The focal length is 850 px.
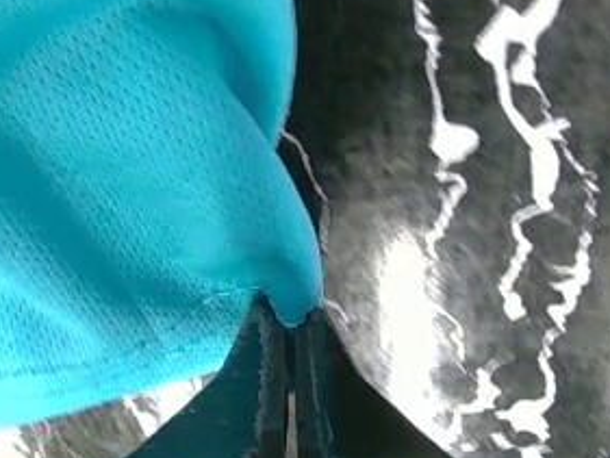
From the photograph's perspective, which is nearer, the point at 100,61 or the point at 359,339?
the point at 100,61

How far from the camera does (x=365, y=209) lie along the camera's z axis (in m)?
0.141

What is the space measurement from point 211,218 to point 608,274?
0.233 feet

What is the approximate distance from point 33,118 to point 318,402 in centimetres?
5.8

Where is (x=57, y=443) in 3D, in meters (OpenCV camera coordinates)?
(-0.052, 0.045, 0.180)

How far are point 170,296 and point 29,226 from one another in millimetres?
25

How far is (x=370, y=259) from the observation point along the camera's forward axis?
0.485 feet

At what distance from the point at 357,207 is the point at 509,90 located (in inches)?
1.22

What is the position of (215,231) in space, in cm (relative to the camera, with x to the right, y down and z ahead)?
(-1.4, 0.0, 13.0)

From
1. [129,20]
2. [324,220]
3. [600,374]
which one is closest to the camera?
[129,20]

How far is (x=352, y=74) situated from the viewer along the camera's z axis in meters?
0.126

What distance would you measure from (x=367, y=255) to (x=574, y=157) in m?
0.038

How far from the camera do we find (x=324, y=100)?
0.422 feet

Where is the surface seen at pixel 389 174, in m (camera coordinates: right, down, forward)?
(0.014, -0.009, 0.137)

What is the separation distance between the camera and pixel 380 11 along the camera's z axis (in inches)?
4.71

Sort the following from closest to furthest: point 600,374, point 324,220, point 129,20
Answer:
point 129,20
point 324,220
point 600,374

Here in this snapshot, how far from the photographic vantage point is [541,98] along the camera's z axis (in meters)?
0.128

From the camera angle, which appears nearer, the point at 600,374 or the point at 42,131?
the point at 42,131

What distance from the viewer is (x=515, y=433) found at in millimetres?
176

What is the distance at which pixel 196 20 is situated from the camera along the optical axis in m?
0.116

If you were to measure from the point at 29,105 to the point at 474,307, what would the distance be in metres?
0.084

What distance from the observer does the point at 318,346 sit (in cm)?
12.1
